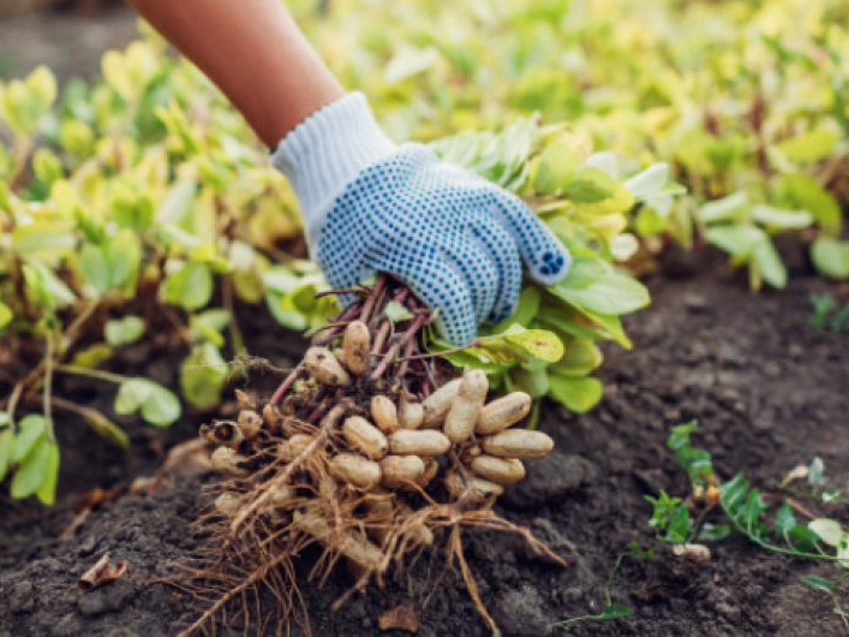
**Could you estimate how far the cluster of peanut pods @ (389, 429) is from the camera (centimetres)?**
approximately 61.0cm

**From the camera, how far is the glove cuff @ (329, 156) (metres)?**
approximately 0.724m

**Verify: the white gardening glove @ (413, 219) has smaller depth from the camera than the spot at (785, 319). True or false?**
true

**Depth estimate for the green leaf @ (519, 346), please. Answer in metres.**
approximately 0.668m

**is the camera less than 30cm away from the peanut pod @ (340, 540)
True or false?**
false

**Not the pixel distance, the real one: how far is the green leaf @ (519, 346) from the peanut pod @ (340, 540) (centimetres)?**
approximately 14.2cm

